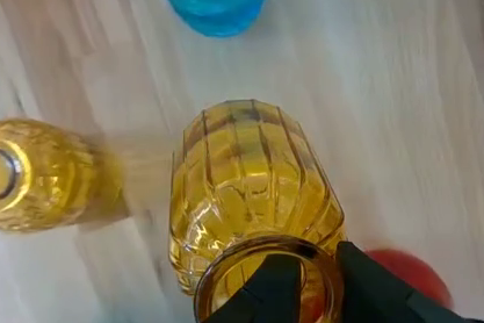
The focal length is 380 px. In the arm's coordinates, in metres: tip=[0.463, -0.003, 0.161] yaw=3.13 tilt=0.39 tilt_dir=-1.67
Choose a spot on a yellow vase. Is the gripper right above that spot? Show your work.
Yellow vase: pixel (254, 203)
Going straight down, the gripper lands at: (321, 259)
Gap right in the image: about -0.019 m
Gap up in the image: about 0.017 m
Image right, in the arm's axes = (cos(yaw), sin(yaw)) = (cos(3.13), sin(3.13)) = (-1.000, 0.012)
Image up, in the arm's axes = (-sin(yaw), cos(yaw)) = (-0.012, -1.000)
Move = gap right * image right + gap up * image up = -0.019 * (-1.000, 0.012) + 0.017 * (-0.012, -1.000) = (0.019, -0.017) m
Target = tip + move = (0.463, -0.003) + (0.019, -0.017) = (0.482, -0.020) m
Length of the move = sqrt(0.019^2 + (-0.017)^2) = 0.025 m
Lined up (within 0.02 m)? 0.025 >= 0.02, so no
